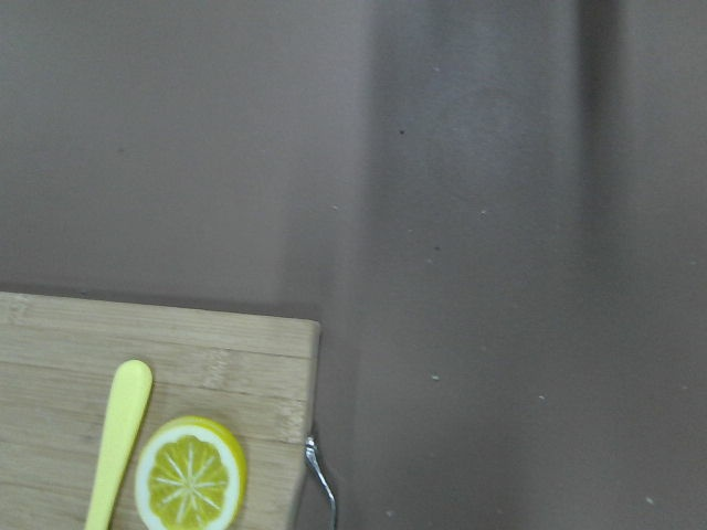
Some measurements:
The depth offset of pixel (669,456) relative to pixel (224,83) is -77 millimeters.
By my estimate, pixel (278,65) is 327 millimeters from the camera.
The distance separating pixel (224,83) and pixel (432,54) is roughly 134 millimeters.
